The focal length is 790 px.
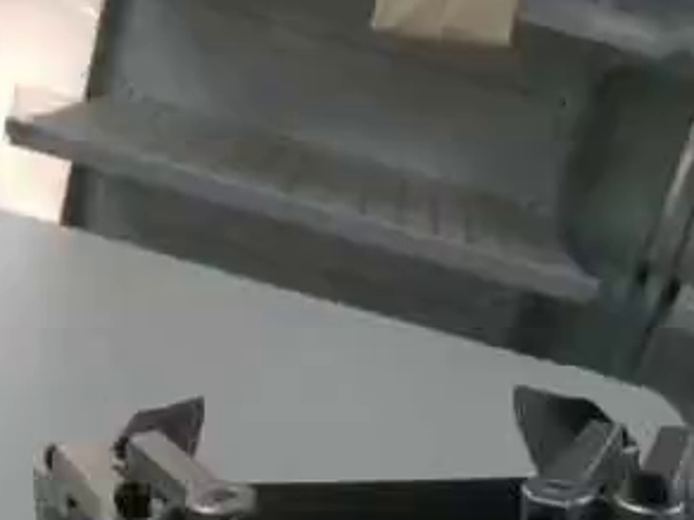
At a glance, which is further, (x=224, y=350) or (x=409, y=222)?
(x=409, y=222)

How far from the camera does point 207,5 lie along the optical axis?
1442 millimetres

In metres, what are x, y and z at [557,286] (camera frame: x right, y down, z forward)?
(0.309, 0.038, 1.158)

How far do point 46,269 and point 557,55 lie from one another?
111.5 centimetres

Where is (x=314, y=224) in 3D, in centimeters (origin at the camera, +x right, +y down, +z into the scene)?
(-4.7, -5.2, 114.9)

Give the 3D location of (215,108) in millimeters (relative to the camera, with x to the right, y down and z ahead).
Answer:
(-251, -289, 1495)

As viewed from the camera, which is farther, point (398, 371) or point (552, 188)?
point (552, 188)

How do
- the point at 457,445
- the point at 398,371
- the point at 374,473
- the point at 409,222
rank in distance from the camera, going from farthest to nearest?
1. the point at 409,222
2. the point at 398,371
3. the point at 457,445
4. the point at 374,473

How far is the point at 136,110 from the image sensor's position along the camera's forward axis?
140.2cm

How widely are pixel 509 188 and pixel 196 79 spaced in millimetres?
628

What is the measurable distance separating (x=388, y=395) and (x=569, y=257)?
0.823 m

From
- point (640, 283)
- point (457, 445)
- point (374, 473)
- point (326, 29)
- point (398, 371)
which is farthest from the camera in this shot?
point (326, 29)

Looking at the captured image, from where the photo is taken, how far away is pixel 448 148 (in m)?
1.479

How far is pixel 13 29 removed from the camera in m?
1.725

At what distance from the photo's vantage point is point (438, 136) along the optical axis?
1472 millimetres

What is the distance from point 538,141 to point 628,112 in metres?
0.166

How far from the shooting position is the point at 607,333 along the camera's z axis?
110.4 centimetres

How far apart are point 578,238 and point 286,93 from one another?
0.595m

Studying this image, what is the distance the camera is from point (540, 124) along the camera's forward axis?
1.451 m

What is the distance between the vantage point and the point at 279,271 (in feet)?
5.046

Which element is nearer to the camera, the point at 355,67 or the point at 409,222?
the point at 409,222

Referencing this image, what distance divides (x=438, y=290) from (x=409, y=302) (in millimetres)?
60

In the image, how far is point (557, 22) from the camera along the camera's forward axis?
3.526 feet
